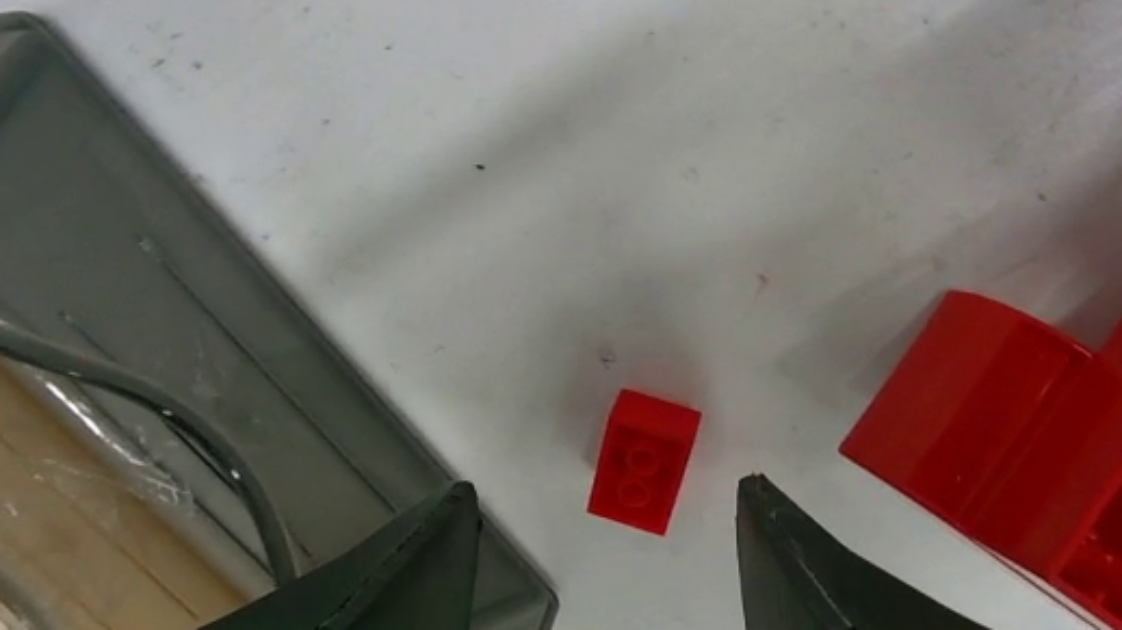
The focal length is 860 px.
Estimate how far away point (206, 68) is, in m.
0.147
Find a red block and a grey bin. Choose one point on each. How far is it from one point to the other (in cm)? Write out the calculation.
Red block: pixel (648, 434), depth ~ 16.2 cm
Grey bin: pixel (76, 237), depth ~ 17.1 cm
Difference across the image ~ 12.1 cm
Depth difference = 17.1 - 16.2 = 0.9 cm
Distance = sqrt(difference across the image**2 + depth difference**2) = sqrt(12.1**2 + 0.9**2) = 12.1 cm
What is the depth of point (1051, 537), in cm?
11.0
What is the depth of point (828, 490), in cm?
16.3
